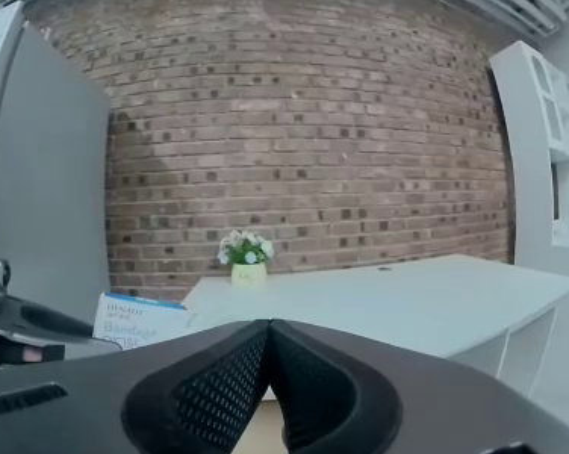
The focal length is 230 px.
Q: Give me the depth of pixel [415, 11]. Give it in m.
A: 0.903 metres.
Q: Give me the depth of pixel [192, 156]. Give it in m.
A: 0.829 metres.
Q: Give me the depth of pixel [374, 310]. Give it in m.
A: 0.545 metres.
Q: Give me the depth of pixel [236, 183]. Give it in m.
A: 0.864 metres.
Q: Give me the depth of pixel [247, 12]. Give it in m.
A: 0.788 metres.
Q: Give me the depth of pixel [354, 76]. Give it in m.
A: 0.889 metres.
